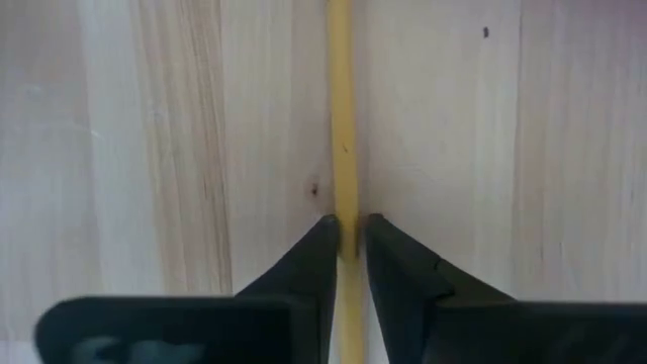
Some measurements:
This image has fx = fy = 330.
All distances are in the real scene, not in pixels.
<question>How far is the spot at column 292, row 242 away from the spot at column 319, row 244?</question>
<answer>1.5 centimetres</answer>
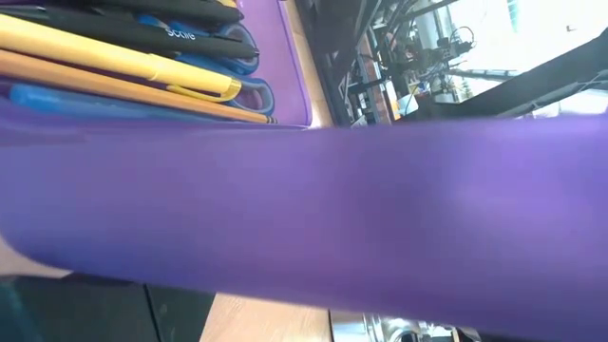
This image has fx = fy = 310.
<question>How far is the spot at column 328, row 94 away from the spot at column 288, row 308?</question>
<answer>33.0 centimetres</answer>
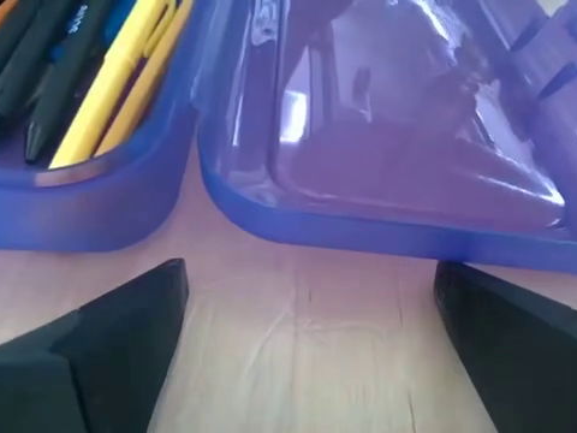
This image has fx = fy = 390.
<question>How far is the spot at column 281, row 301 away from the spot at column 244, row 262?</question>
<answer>1.6 centimetres</answer>
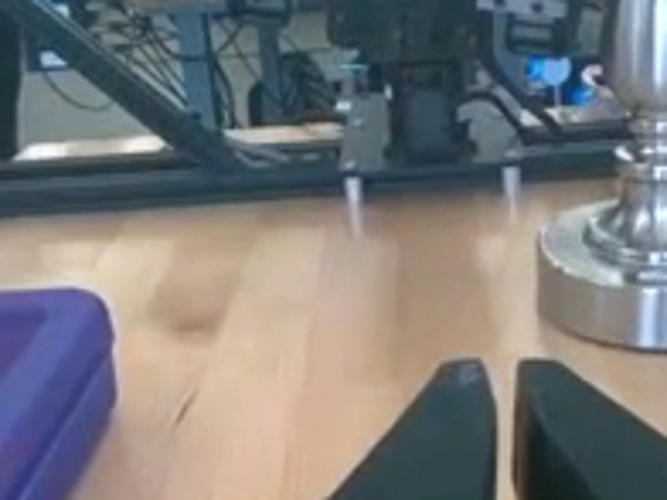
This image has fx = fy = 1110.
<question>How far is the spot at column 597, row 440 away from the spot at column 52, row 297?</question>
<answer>42.0 centimetres</answer>
